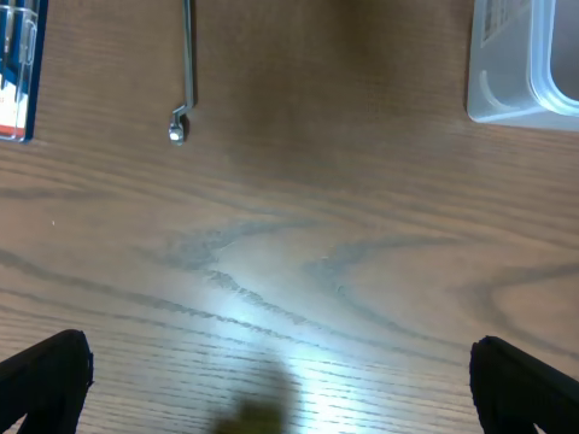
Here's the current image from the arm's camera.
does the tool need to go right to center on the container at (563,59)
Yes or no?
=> Yes.
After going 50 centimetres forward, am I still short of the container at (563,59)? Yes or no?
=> No.
